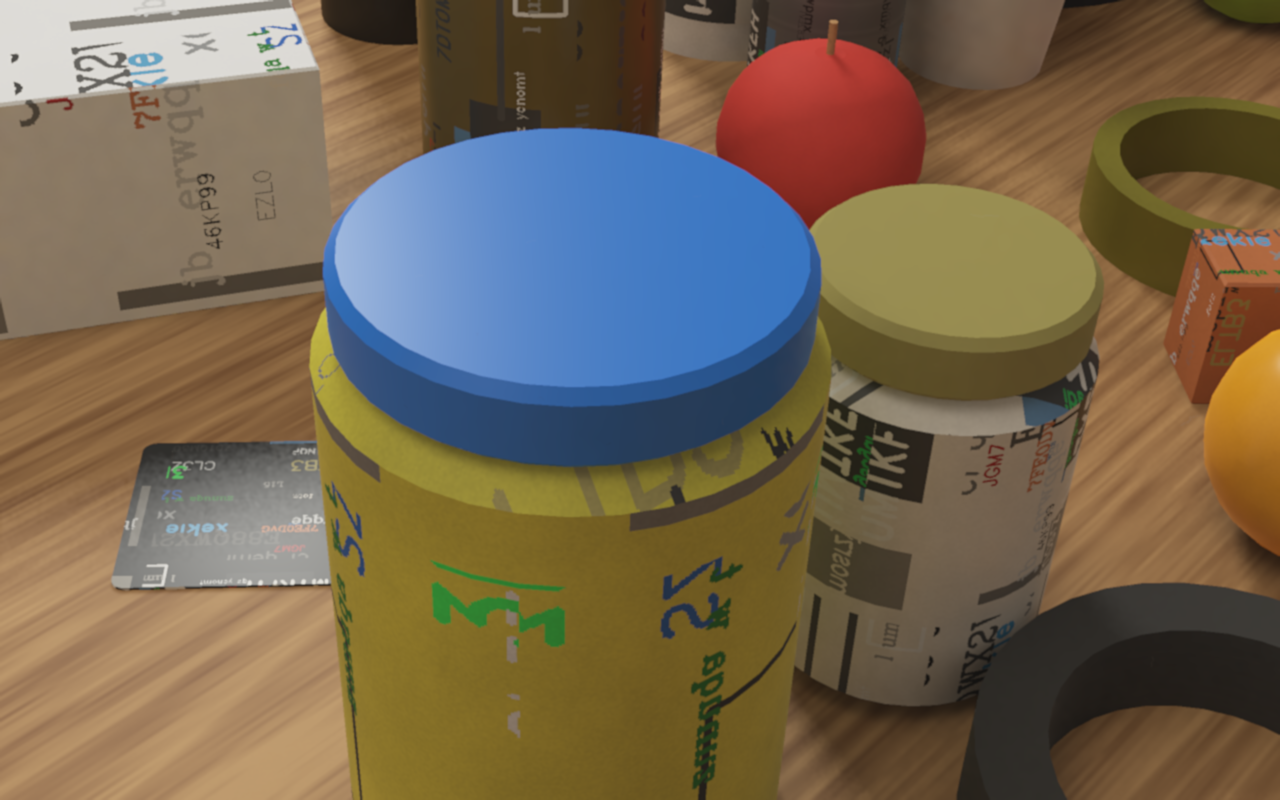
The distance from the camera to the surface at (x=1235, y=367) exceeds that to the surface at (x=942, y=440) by 3.5 inches.
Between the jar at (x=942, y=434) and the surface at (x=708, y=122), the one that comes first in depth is the jar at (x=942, y=434).
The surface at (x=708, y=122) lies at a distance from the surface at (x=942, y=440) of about 11.3 inches.
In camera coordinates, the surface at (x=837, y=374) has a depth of 13.5 inches.
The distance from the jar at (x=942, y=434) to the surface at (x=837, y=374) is 1.0 inches.
